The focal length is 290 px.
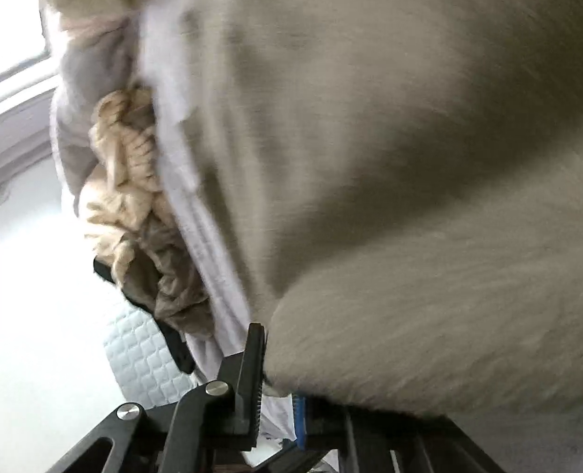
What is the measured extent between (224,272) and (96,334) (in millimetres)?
1297

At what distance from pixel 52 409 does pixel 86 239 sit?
1137 mm

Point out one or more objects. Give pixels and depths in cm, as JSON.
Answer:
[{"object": "garment", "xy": [445, 175], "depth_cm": 7.0}]

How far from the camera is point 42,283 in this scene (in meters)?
1.20

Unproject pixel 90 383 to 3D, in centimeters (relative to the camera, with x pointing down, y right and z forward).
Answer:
(75.0, -103.8, 107.9)

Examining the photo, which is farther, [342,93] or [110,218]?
[110,218]

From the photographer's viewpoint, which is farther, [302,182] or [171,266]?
[171,266]

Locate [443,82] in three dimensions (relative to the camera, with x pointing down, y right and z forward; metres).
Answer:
(-0.038, 0.037, 0.056)

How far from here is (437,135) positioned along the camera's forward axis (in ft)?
0.21

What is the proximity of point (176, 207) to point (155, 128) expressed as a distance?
0.15m

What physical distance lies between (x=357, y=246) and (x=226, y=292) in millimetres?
356

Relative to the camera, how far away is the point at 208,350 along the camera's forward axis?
786 millimetres

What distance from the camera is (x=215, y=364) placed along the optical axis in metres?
0.78

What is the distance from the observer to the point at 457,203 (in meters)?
0.07

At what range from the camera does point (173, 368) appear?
43.79 inches

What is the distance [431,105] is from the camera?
0.06m

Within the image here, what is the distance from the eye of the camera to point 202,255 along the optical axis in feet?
1.47
